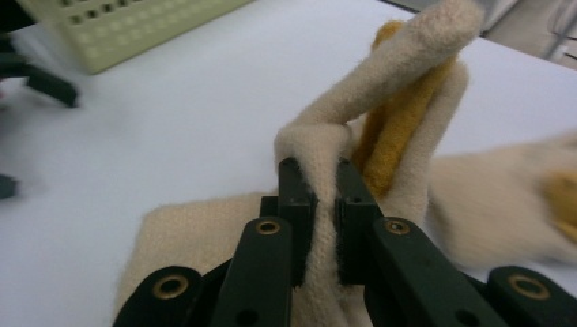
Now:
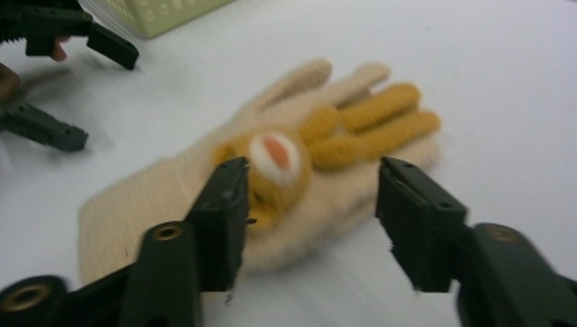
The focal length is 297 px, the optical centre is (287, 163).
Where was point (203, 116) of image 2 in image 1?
[141, 157]
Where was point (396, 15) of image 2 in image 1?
[335, 51]
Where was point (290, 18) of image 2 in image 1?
[235, 53]
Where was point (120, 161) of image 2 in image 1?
[53, 206]
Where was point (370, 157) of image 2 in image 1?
hidden
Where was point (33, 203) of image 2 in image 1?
out of view
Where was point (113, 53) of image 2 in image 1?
[53, 92]
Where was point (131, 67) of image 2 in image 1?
[71, 105]
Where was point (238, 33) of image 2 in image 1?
[184, 68]
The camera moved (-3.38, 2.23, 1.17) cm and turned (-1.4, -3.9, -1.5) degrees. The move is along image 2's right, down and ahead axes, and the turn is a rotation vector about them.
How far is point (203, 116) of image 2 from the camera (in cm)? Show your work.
Same point in image 1: (141, 157)
Lens distortion: small
Corrected for the turn = (141, 157) rotated by (1.4, 3.9, 1.5) degrees = (165, 147)
Shift in x = 165 - 203 = -38 px
Pixels from centre = 165 - 287 = -122 px
Depth = (focal length * move right - pixels from centre * move ahead) / shift = (297 * (-3.38) - (-122) * 1.17) / (-38) = (-1003.86 - (-142.74)) / (-38) = -861.12 / (-38) = 22.7 cm
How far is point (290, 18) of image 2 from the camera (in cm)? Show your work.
Same point in image 1: (235, 53)
Lens distortion: small
Corrected for the turn = (235, 53) rotated by (1.4, 3.9, 1.5) degrees = (258, 45)
Shift in x = 258 - 290 = -32 px
Pixels from centre = 258 - 287 = -29 px
Depth = (focal length * move right - pixels from centre * move ahead) / shift = (297 * (-3.38) - (-29) * 1.17) / (-32) = (-1003.86 - (-33.93)) / (-32) = -969.93 / (-32) = 30.3 cm
